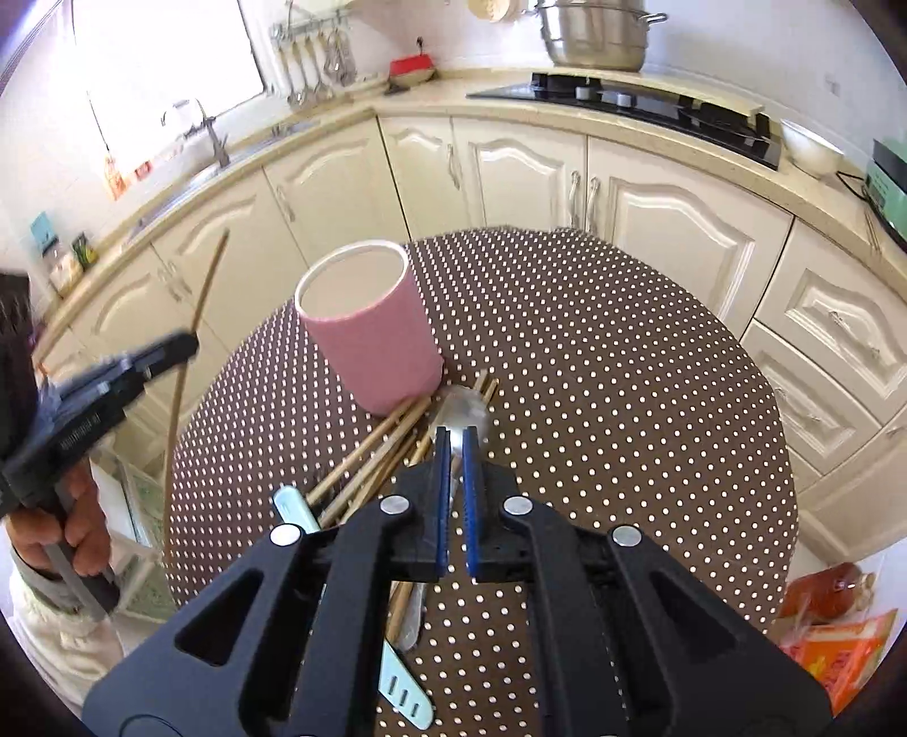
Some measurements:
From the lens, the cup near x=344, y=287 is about 23.5 cm away.
